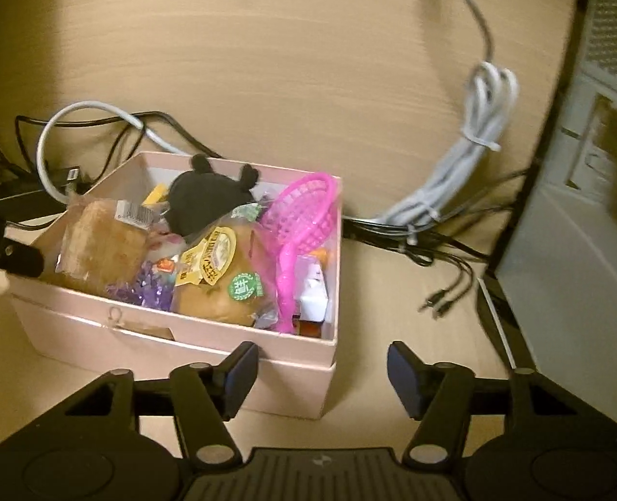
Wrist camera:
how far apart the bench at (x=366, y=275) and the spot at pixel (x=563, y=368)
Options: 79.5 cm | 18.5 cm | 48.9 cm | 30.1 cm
18.5 cm
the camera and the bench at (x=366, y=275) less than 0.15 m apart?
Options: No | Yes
No
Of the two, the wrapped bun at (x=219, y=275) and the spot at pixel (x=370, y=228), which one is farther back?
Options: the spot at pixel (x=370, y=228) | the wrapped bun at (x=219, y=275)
the spot at pixel (x=370, y=228)
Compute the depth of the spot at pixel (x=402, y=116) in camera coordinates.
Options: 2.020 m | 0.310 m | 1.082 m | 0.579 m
0.310 m
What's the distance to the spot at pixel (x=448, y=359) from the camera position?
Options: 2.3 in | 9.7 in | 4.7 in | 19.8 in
9.7 in
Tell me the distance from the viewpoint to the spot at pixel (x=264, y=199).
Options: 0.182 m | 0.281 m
0.281 m
